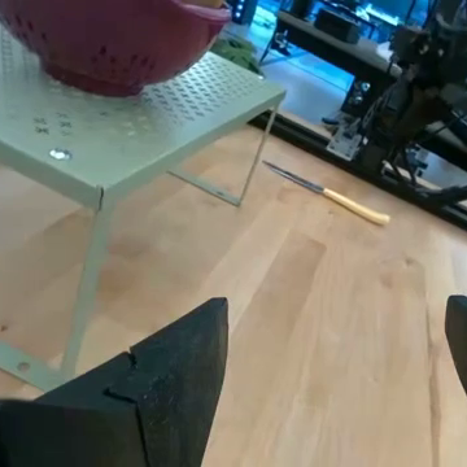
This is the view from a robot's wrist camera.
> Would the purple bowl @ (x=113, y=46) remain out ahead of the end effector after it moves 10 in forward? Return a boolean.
false
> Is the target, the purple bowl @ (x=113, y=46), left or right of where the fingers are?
Relative to the gripper, the purple bowl @ (x=113, y=46) is on the left.
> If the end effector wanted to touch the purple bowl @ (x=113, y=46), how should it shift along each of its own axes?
The fingertips will meet the purple bowl @ (x=113, y=46) after a gripper-frame move of 4.2 in to the left, 3.0 in up and 5.6 in forward.
